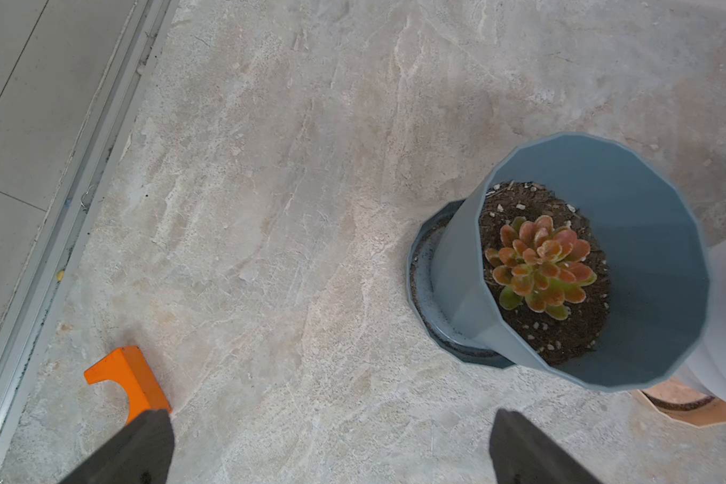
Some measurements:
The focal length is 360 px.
How far does the orange block near (x=123, y=367) sit to either side of the jaws?

left by 151 mm

Distance from the jaw tips to the blue-grey pot near (x=646, y=229) along the approach axis?

144 mm

Is the succulent near (x=539, y=272) further left than the gripper is?

no

